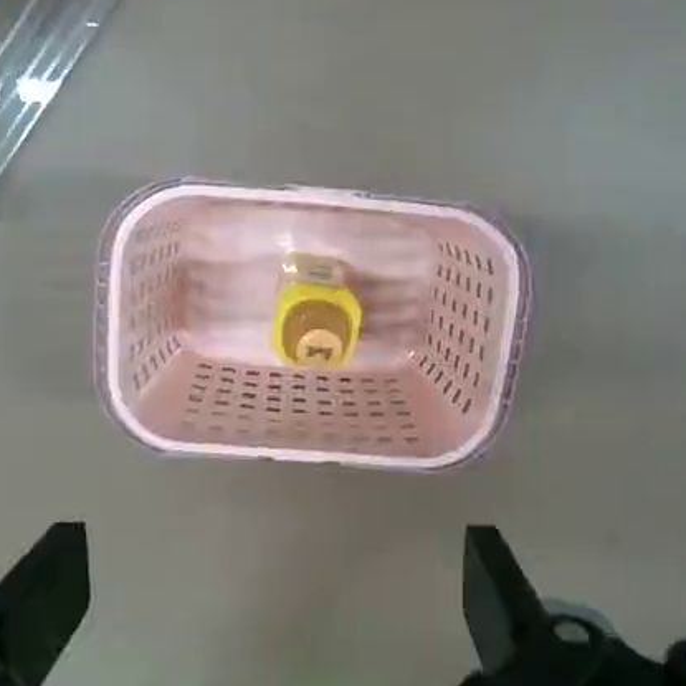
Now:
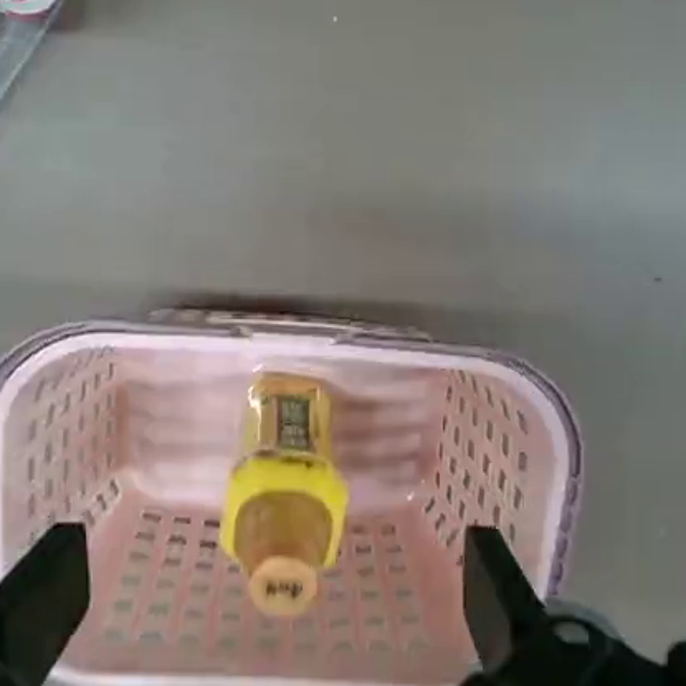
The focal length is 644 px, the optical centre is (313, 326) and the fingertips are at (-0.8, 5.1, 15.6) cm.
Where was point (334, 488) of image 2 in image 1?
[352, 302]
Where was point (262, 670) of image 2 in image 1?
[297, 446]
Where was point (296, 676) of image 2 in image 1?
[323, 450]
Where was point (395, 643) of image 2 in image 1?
[396, 438]
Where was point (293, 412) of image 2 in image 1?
[319, 269]
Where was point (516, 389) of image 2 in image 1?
[485, 234]
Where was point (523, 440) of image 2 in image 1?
[490, 280]
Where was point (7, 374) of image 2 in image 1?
[125, 214]
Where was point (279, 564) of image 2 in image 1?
[317, 335]
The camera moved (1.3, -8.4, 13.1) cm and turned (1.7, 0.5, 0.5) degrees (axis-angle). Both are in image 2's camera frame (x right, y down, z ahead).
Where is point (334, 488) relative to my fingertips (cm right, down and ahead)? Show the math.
In image 1: (352, 302)
Lens distortion: small
Corrected for the turn = (352, 302) rotated by (-1.7, -0.5, -0.5) degrees = (346, 321)
Parallax in y = 321 − 488 = -167 px
Pixels from centre = 321 − 326 = -5 px
Depth = (focal length × move down − pixels from centre × move ahead) ÷ parallax = (644 × (-8.4) − (-5) × 13.1) ÷ (-167) = (-5409.6 − (-65.5)) ÷ (-167) = -5344.1 ÷ (-167) = 32.0 cm
Right of the camera = (x − centre x) × depth ÷ focal length = (334 − 313) × 32.0 ÷ 644 = 1.0 cm
Down from the camera = (y − centre y) × depth ÷ focal length = (488 − 326) × 32.0 ÷ 644 = 8.0 cm
Offset = (right, down, depth) − fingertips = (1.0, 8.0, 32.0) − (-0.8, 5.1, 15.6) = (1.8, 2.9, 16.4) cm
Would the fingertips close on that exact spot? no
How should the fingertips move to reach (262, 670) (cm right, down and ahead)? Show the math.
In image 1: (297, 446)
Lens distortion: small
Corrected for the turn = (297, 446) rotated by (-1.7, -0.5, -0.5) degrees = (292, 466)
Parallax in y = 466 − 670 = -204 px
Pixels from centre = 466 − 326 = 140 px
Depth = (focal length × move down − pixels from centre × move ahead) ÷ parallax = (644 × (-8.4) − 140 × 13.1) ÷ (-204) = (-5409.6 − 1834) ÷ (-204) = -7243.6 ÷ (-204) = 35.5 cm
Right of the camera ≈ -2.9 cm
Down from the camera ≈ 19.2 cm
Offset = (right, down, depth) − fingertips = (-2.9, 19.2, 35.5) − (-0.8, 5.1, 15.6) = (-2.1, 14.1, 19.9) cm
Would the fingertips close on that exact spot? no
